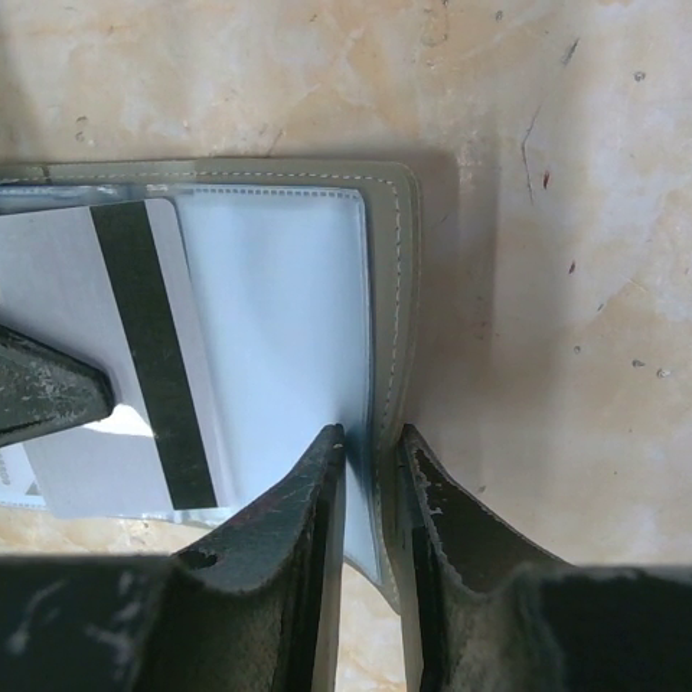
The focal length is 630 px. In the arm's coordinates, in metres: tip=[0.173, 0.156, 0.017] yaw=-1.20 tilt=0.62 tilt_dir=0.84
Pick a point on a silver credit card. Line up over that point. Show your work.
Silver credit card: pixel (58, 281)
Spot straight below the gripper: (371, 436)
Gap right in the picture ≈ -0.079 m
Gap up in the picture ≈ 0.033 m
Picture right, in the arm's axes = (cos(yaw), sin(yaw)) = (cos(-1.20), sin(-1.20)) = (0.362, -0.932)
Picture up, in the arm's axes = (-sin(yaw), cos(yaw)) = (0.932, 0.362)
Move = gap right × picture right + gap up × picture up = -0.079 × (0.362, -0.932) + 0.033 × (0.932, 0.362) = (0.002, 0.086) m
Goal = tip + move = (0.173, 0.156) + (0.002, 0.086) = (0.175, 0.242) m
Length of the move = √(0.002² + 0.086²) = 0.086 m
Lined up before the move (within 0.02 m)? 0.086 ≥ 0.02, so no
